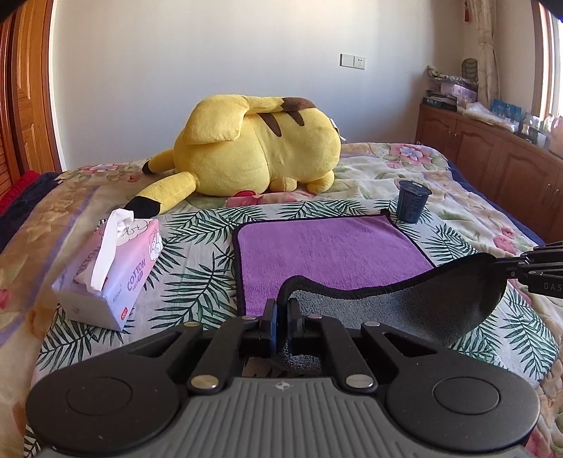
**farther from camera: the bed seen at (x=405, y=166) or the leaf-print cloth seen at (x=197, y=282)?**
The bed

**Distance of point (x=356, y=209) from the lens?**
494 mm

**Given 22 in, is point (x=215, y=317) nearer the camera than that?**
Yes

